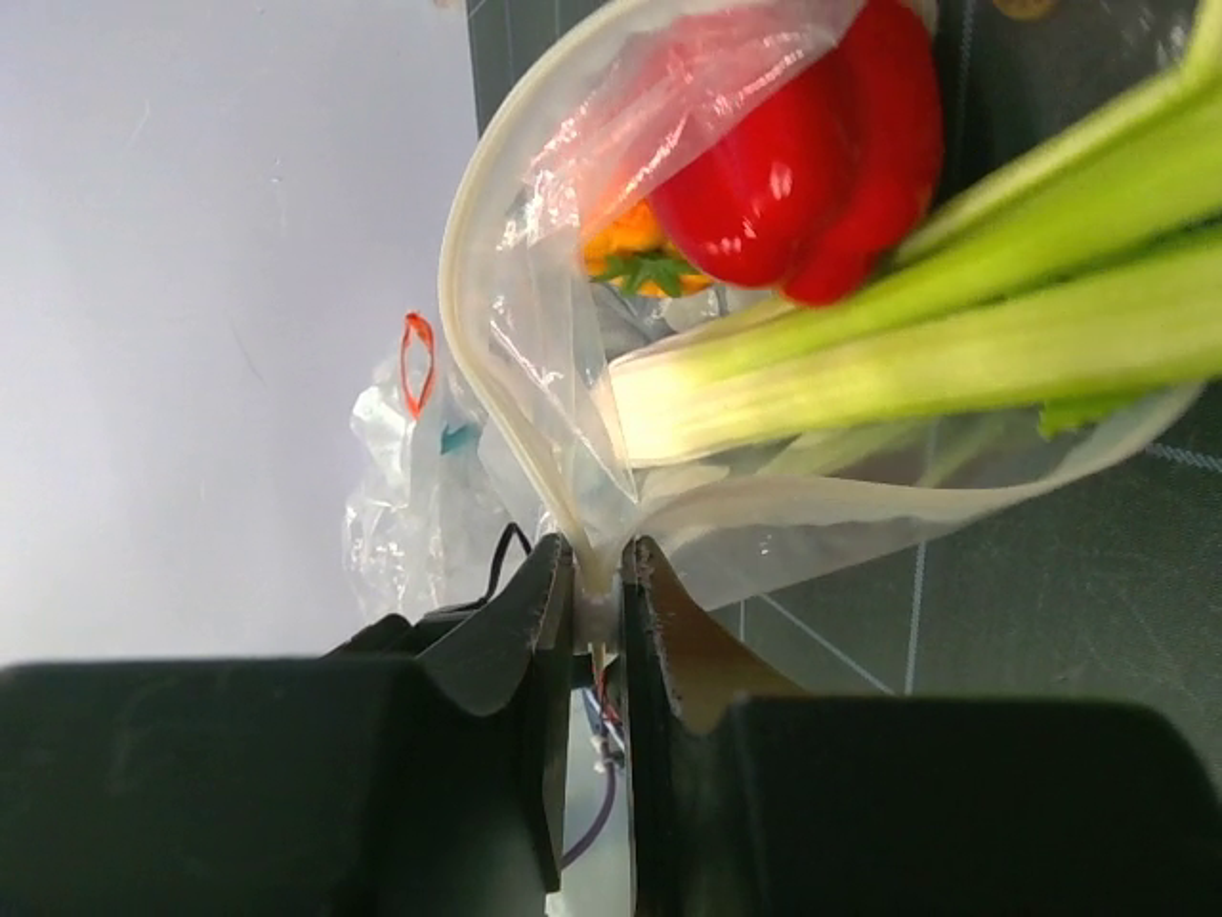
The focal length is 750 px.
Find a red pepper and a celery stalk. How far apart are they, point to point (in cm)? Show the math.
Red pepper: at (821, 180), depth ≈ 16.7 cm
Celery stalk: at (1135, 325), depth ≈ 14.6 cm
Gap in the image plane ≈ 6.7 cm
Depth gap = 16.7 - 14.6 = 2.1 cm
Distance = √(gap in the image plane² + depth gap²) = √(6.7² + 2.1²) = 7.0 cm
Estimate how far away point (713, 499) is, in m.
0.168
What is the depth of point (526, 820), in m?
0.064
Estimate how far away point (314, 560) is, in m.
0.757
